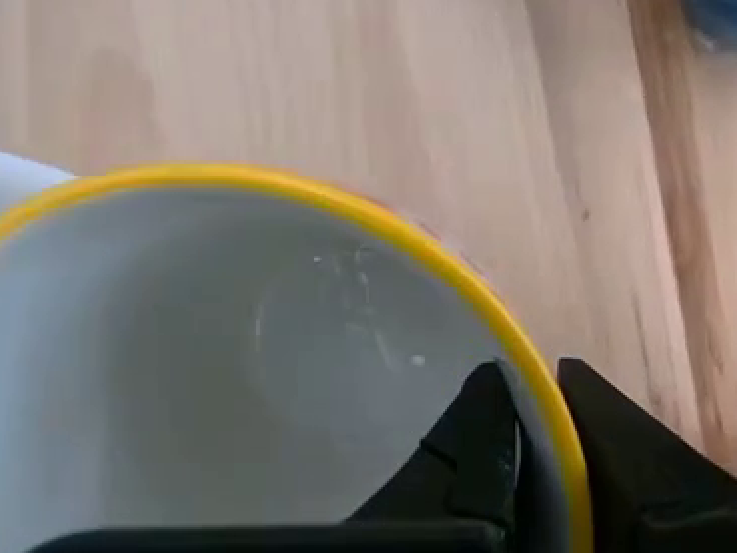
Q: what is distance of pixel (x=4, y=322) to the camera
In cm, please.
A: Estimated at 11.0 centimetres.
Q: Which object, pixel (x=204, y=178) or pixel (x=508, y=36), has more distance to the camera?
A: Probably pixel (x=508, y=36).
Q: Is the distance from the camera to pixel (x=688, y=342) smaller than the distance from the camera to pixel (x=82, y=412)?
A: Nope
